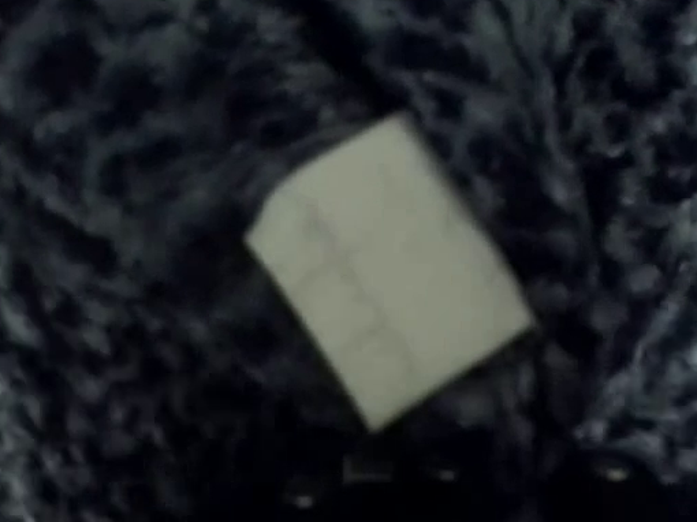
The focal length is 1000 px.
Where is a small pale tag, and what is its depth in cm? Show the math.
Pixel: (387, 267)
Opposite edges: (314, 160), (458, 376)
Size in pixels = √((458 − 314)² + (376 − 160)²) = 260 px
Actual size ≈ 3.7 cm
Distance = focal length × actual size / size in pixels = 1000 × 3.7 / 260 = 14.2 cm
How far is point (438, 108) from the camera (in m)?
0.147
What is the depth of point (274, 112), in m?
0.147
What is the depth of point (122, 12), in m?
0.146
